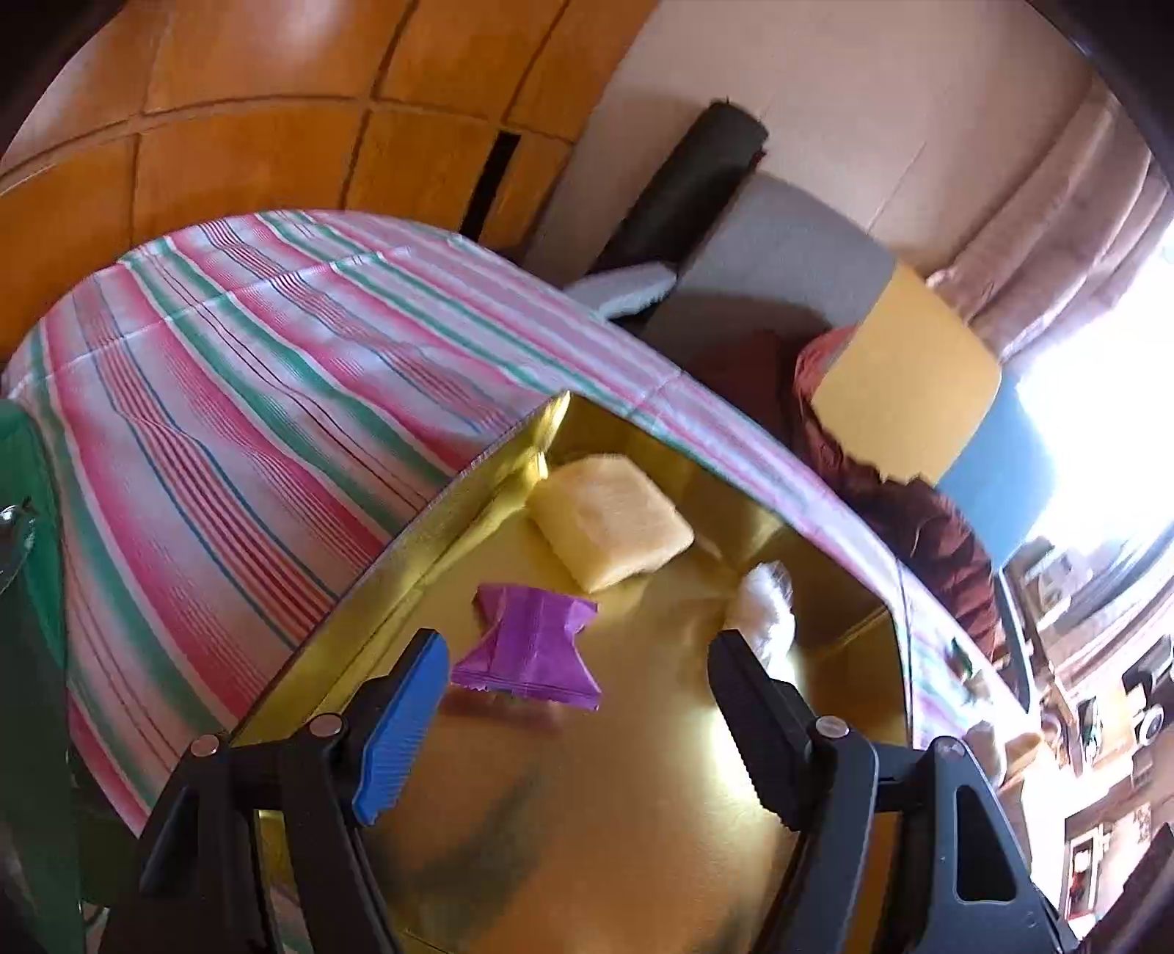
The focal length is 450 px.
the depth at the pale yellow sponge block seen at (610, 522)? In metres, please. Format: JSON
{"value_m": 0.215}
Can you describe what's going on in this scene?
A two-fingered gripper is reaching over a shiny open box holding a few small items, set on a striped cloth. Behind it are wooden panels, a pale wall, and what looks like a seat with grey, yellow and blue sections. Bright light comes in from the right, near a curtain.
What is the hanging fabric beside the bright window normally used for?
A curtain like that is normally used to block light and give privacy.
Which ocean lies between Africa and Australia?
The Indian Ocean lies between Africa and Australia.
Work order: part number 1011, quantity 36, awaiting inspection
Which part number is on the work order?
The part number is 1011.
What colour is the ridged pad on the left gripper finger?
The pad on the left finger is blue.
